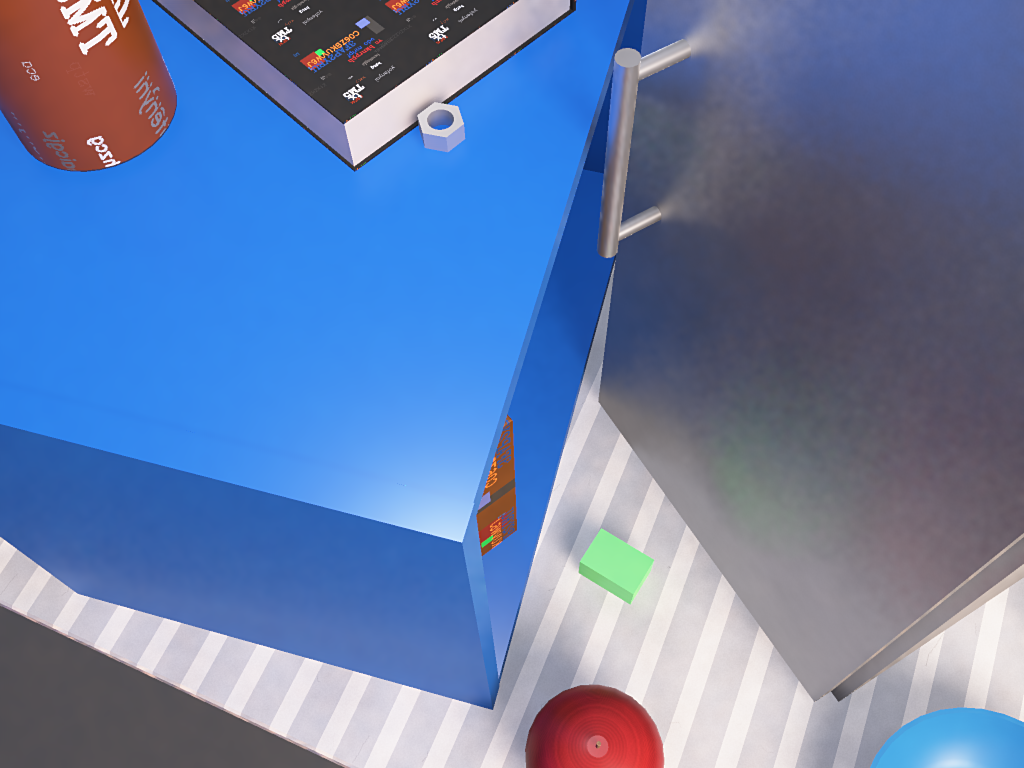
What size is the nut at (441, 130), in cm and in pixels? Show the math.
True size ≈ 2.3 cm
Opposite edges: (438, 103), (445, 151)
Size in the image = sqrt((445 - 438)^2 + (151 - 103)^2) = 49 px
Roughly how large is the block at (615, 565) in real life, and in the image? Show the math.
True size ≈ 4.2 cm
Opposite edges: (588, 549), (643, 582)
Size in the image = sqrt((643 - 588)^2 + (582 - 549)^2) = 64 px
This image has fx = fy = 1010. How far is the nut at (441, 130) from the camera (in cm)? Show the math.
Distance = focal length * true size / size in the image = 1010 * 2.3 / 49 = 47.4 cm
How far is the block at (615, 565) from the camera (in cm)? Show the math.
Distance = focal length * true size / size in the image = 1010 * 4.2 / 64 = 66.3 cm
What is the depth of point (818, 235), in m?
0.404
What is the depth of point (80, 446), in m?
0.399
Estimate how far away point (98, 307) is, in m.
0.428
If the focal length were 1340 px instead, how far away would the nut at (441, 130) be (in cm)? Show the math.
Distance = focal length * true size / size in the image = 1340 * 2.3 / 49 = 62.9 cm
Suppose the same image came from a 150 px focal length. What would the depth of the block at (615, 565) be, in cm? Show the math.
Distance = focal length * true size / size in the image = 150 * 4.2 / 64 = 9.8 cm
